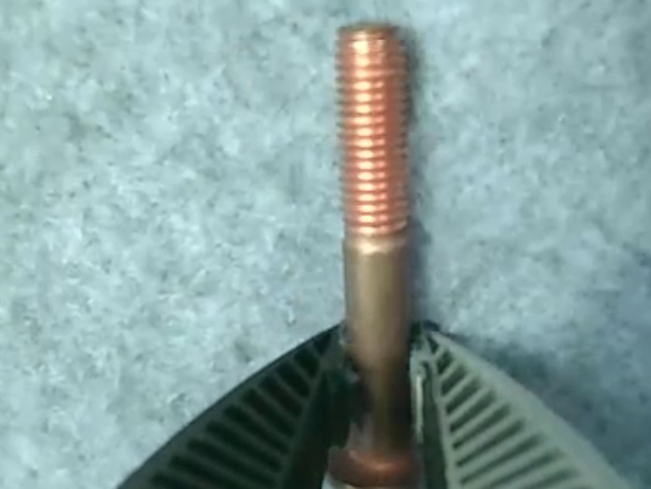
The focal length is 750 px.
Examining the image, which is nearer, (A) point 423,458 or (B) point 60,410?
(A) point 423,458

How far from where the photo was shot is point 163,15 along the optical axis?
3.95 inches

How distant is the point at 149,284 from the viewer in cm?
11.8

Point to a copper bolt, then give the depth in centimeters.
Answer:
(375, 171), 10.0 centimeters

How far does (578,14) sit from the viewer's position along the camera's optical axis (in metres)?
0.092

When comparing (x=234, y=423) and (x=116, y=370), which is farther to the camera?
(x=116, y=370)

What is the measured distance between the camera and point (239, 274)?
115mm

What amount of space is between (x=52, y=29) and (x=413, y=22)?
0.159 ft

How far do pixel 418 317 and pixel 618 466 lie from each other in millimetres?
43

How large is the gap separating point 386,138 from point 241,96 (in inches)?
0.84

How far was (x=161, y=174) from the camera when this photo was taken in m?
0.110

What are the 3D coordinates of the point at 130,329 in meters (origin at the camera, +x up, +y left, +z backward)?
(-0.013, 0.031, -0.122)

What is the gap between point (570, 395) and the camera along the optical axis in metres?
0.116

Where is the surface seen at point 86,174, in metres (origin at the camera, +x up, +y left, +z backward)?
(0.010, 0.034, -0.112)

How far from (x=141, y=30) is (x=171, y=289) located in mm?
39

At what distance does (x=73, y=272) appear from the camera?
119mm

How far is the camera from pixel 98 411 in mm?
130
